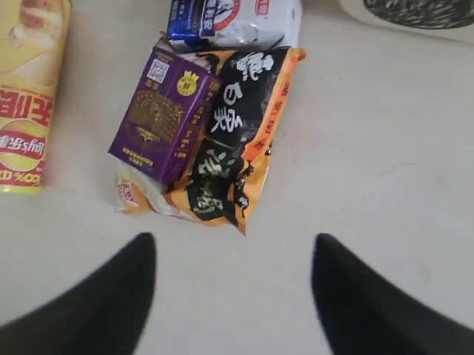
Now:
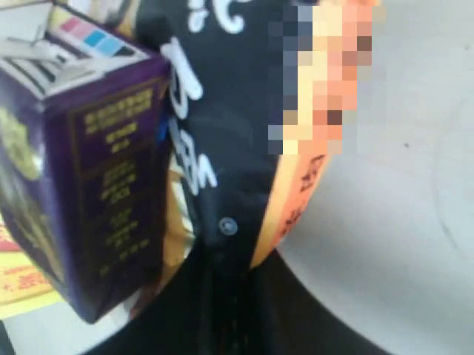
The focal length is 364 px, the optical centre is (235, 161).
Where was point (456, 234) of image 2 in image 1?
[305, 168]
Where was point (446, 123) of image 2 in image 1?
[302, 134]
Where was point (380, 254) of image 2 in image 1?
[281, 180]
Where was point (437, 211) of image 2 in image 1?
[299, 162]
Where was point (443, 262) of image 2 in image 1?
[301, 178]
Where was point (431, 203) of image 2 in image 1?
[298, 159]
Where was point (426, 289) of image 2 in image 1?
[296, 189]
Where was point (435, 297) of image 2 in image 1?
[299, 191]
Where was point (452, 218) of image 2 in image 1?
[304, 163]
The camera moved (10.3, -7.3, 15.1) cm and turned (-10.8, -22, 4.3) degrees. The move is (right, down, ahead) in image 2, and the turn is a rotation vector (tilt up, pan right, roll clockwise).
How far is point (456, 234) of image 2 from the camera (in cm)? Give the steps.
In image 1: (305, 168)
Lens distortion: small
With the camera's turn undone = (305, 168) rotated by (10.8, 22, -4.3) degrees = (471, 81)
Disparity in y = 81 - 234 = -153 px
Pixels from centre = 81 - 161 = -80 px
Depth = (focal length · move down - pixels from centre · move ahead) / disparity = (364 · (-7.3) - (-80) · 15.1) / (-153) = (-2657.2 - (-1208)) / (-153) = -1449.2 / (-153) = 9.5 cm
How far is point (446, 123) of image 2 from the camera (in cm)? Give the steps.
In image 1: (302, 134)
Lens distortion: small
With the camera's turn undone = (302, 134) rotated by (10.8, 22, -4.3) degrees = (467, 39)
Disparity in y = 39 - 123 = -84 px
Pixels from centre = 39 - 161 = -122 px
Depth = (focal length · move down - pixels from centre · move ahead) / disparity = (364 · (-7.3) - (-122) · 15.1) / (-84) = (-2657.2 - (-1842.2)) / (-84) = -815 / (-84) = 9.7 cm
